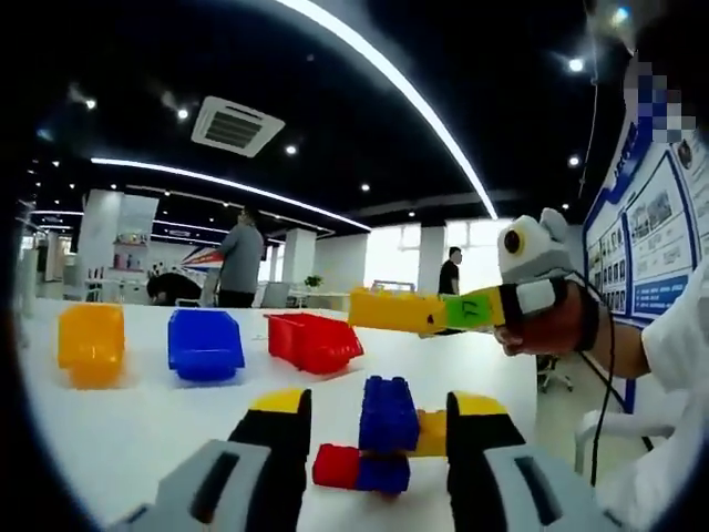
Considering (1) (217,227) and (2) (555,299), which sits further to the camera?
(1) (217,227)

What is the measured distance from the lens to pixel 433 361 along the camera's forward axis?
0.478 metres

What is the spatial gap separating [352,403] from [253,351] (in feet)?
0.863

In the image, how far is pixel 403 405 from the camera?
123mm

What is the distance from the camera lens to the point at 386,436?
0.340ft

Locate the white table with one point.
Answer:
[144,432]

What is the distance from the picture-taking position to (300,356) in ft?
1.187

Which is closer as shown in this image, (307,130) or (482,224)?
(307,130)

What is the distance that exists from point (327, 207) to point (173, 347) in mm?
5180

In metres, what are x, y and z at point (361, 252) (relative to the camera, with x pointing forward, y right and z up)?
(5.691, -0.220, 0.825)

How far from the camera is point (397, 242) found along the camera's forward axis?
5493 mm

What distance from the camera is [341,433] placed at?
200mm

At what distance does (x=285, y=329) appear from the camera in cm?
39.1

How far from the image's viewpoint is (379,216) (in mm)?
5431

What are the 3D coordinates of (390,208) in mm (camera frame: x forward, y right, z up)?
(4785, 420, 1635)

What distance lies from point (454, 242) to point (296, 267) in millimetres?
3673

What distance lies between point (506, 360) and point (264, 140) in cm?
287.7

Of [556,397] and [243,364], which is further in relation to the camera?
[556,397]
